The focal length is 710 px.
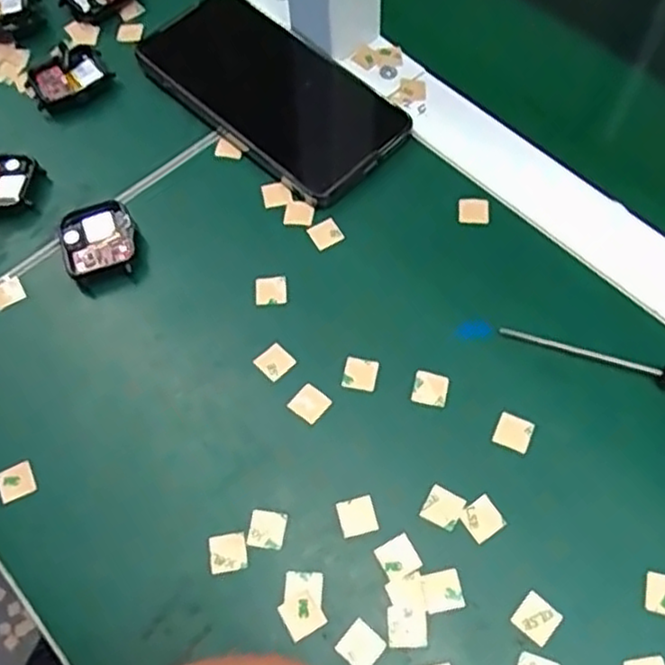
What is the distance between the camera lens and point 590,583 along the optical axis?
0.29 meters

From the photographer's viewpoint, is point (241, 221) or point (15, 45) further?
point (15, 45)

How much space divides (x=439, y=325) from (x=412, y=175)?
0.10 m

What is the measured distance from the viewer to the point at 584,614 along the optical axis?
28.6 cm

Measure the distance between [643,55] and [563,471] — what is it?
65.9 centimetres

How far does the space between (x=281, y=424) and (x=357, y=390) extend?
1.54 inches

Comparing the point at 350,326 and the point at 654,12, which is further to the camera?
the point at 654,12

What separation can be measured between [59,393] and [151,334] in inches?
2.08

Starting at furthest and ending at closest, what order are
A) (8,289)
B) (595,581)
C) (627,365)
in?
(8,289)
(627,365)
(595,581)

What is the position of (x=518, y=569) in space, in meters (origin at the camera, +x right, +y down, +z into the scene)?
(0.078, 0.099, 0.296)

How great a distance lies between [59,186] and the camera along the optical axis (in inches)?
15.76

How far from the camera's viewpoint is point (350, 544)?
303 millimetres

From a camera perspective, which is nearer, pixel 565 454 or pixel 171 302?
pixel 565 454

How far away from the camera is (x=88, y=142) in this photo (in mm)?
409

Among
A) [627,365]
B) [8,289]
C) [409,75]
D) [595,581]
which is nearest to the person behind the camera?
[595,581]

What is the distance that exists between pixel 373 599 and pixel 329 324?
131 millimetres

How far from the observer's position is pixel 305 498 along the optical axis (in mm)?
312

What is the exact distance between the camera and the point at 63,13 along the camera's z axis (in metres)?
0.46

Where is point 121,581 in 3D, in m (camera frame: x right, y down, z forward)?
(-0.090, 0.106, 0.303)

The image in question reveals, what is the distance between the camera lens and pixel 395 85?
0.42 metres

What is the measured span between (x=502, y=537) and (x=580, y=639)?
48mm

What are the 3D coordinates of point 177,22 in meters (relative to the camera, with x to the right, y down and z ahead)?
(-0.096, -0.192, 0.440)

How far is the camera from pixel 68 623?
0.967 ft
